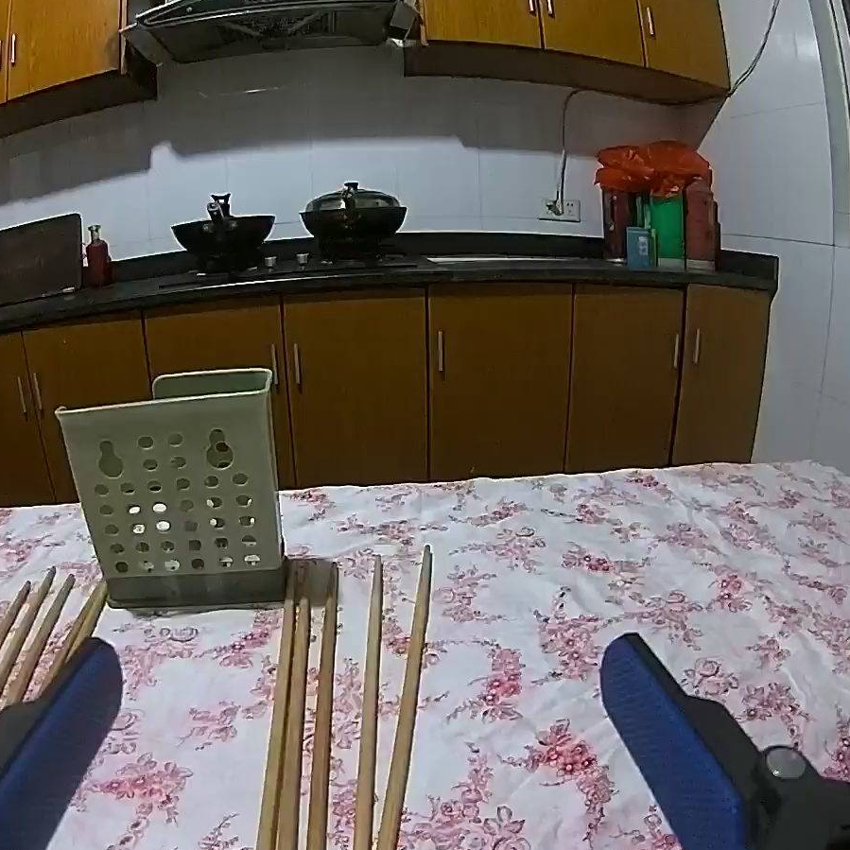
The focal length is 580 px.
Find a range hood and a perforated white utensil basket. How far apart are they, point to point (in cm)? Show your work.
Range hood: at (269, 0), depth ≈ 122.8 cm
Perforated white utensil basket: at (175, 474), depth ≈ 34.3 cm
Offset in the image plane ≈ 139.0 cm
Depth offset = 122.8 − 34.3 = 88.5 cm
Straight-line distance = √(offset in the image plane² + depth offset²) = √(139.0² + 88.5²) = 164.8 cm
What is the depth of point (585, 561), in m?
0.417
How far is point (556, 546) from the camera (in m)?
0.441
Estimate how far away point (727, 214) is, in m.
1.661
